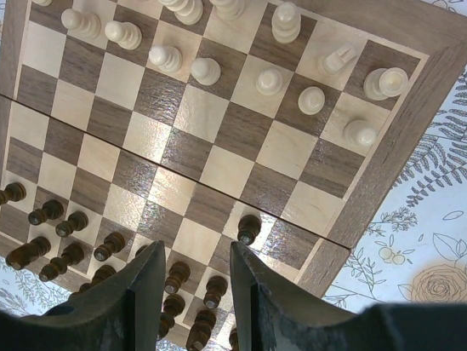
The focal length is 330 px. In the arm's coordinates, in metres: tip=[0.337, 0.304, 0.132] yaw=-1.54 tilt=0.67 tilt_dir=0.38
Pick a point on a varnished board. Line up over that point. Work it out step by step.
Varnished board: pixel (298, 172)
Spot straight below the gripper: (231, 204)
Error right in the picture ≈ 0.045 m
Error up in the picture ≈ 0.024 m
Picture right, in the arm's axes = (cos(yaw), sin(yaw)) = (cos(-1.54), sin(-1.54)) = (0.031, -1.000)
Picture up, in the arm's axes = (-sin(yaw), cos(yaw)) = (1.000, 0.031)
Move = error right * picture right + error up * picture up = 0.045 * (0.031, -1.000) + 0.024 * (1.000, 0.031) = (0.025, -0.044) m
Target = tip + move = (0.337, 0.304) + (0.025, -0.044) = (0.362, 0.260) m
Length of the move = sqrt(0.025^2 + (-0.044)^2) = 0.051 m
Lined up already (within 0.02 m)? 0.051 >= 0.02, so no
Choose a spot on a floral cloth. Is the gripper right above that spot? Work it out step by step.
Floral cloth: pixel (410, 256)
Spot straight below the gripper: (231, 204)
Error right in the picture ≈ 0.128 m
Error up in the picture ≈ -0.039 m
Picture right, in the arm's axes = (cos(yaw), sin(yaw)) = (cos(-1.54), sin(-1.54)) = (0.031, -1.000)
Picture up, in the arm's axes = (-sin(yaw), cos(yaw)) = (1.000, 0.031)
Move = error right * picture right + error up * picture up = 0.128 * (0.031, -1.000) + (-0.039) * (1.000, 0.031) = (-0.035, -0.129) m
Target = tip + move = (0.337, 0.304) + (-0.035, -0.129) = (0.302, 0.175) m
Length of the move = sqrt((-0.035)^2 + (-0.129)^2) = 0.134 m
Lined up (within 0.02 m)? 0.134 >= 0.02, so no
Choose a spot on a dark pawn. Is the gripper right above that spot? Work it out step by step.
Dark pawn: pixel (14, 191)
Spot straight below the gripper: (231, 204)
Error right in the picture ≈ -0.175 m
Error up in the picture ≈ 0.004 m
Picture right, in the arm's axes = (cos(yaw), sin(yaw)) = (cos(-1.54), sin(-1.54)) = (0.031, -1.000)
Picture up, in the arm's axes = (-sin(yaw), cos(yaw)) = (1.000, 0.031)
Move = error right * picture right + error up * picture up = -0.175 * (0.031, -1.000) + 0.004 * (1.000, 0.031) = (-0.001, 0.175) m
Target = tip + move = (0.337, 0.304) + (-0.001, 0.175) = (0.336, 0.479) m
Length of the move = sqrt((-0.001)^2 + 0.175^2) = 0.175 m
Lined up (within 0.02 m)? 0.175 >= 0.02, so no
